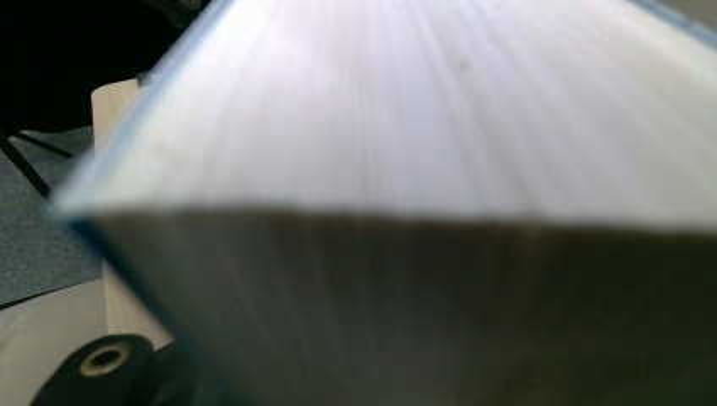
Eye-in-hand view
Operator: Can you tell how far the spot at (31, 213) is from the camera?
Robot: 122.8 centimeters or so.
Operator: Say the depth of the spot at (122, 109).
Robot: 48.7 centimeters.
Operator: Which of the spot at (44, 205) and the spot at (63, 268) is the camera farther from?
Robot: It would be the spot at (44, 205).
Operator: depth of the spot at (66, 301)
Robot: It's about 36.0 centimeters away.
